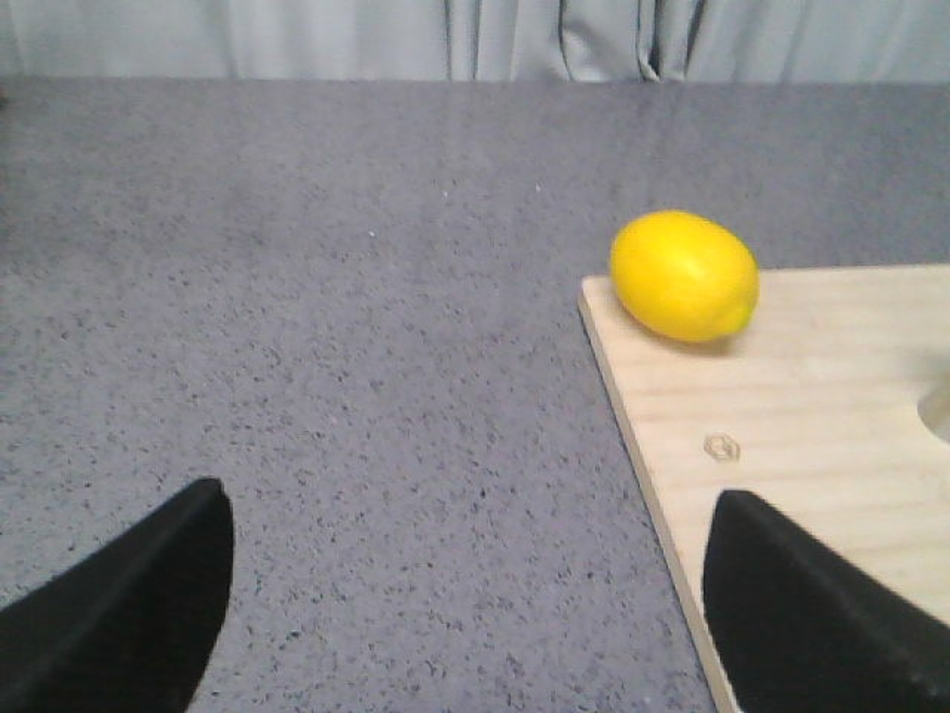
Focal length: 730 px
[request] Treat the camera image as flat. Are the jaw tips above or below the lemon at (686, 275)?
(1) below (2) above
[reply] 1
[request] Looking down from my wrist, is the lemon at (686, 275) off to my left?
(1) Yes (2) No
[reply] 2
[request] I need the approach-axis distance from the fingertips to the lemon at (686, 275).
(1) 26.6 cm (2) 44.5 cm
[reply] 1
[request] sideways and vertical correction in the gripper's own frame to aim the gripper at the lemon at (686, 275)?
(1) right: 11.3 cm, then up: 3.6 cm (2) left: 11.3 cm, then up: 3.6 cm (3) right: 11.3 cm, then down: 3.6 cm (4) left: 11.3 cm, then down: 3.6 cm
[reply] 3
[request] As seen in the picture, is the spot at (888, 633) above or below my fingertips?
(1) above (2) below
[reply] 2
